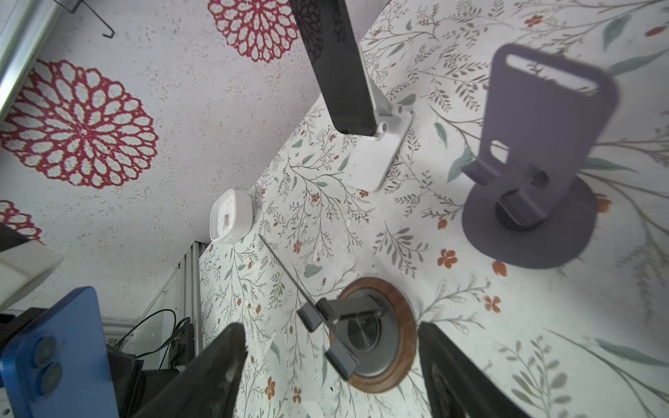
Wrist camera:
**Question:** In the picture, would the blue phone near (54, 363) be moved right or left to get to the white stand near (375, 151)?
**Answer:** right

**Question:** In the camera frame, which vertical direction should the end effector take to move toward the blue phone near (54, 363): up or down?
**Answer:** down

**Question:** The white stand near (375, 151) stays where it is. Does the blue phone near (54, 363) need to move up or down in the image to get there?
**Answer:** up

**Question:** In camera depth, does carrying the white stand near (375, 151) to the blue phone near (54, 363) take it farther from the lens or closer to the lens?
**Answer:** closer

